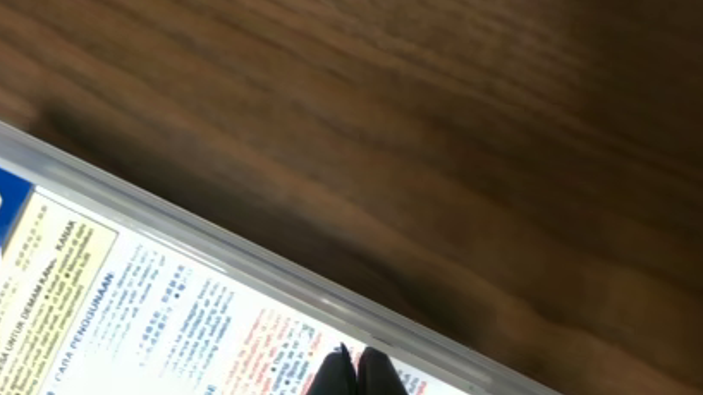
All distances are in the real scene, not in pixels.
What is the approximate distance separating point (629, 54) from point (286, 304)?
14.6 centimetres

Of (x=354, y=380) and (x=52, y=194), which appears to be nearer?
(x=354, y=380)

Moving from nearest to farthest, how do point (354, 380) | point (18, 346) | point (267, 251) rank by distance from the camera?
1. point (354, 380)
2. point (18, 346)
3. point (267, 251)

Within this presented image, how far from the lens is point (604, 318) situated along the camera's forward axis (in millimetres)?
190

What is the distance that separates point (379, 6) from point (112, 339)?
0.135 metres

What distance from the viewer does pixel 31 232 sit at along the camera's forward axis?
0.504 feet

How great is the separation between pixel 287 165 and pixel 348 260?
1.49 inches

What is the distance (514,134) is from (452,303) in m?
0.061

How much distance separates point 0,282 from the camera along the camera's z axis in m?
0.153

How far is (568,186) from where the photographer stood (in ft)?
0.627

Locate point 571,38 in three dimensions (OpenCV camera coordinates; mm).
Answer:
(77, -56, 193)

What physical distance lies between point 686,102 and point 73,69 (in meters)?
0.212

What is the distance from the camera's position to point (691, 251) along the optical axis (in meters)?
0.191

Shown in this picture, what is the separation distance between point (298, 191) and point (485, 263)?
0.223 ft

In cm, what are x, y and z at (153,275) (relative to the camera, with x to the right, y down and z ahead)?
(-5.5, 2.2, 15.4)

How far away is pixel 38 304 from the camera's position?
153mm

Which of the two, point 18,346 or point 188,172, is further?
point 188,172

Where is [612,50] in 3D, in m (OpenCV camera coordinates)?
(0.092, -0.052, 0.193)

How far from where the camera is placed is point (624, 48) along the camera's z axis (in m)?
0.194

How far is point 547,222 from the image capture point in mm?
190

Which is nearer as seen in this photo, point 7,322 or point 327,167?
point 7,322

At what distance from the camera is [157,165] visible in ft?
0.615

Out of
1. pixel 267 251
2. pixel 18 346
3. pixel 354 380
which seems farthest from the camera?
pixel 267 251
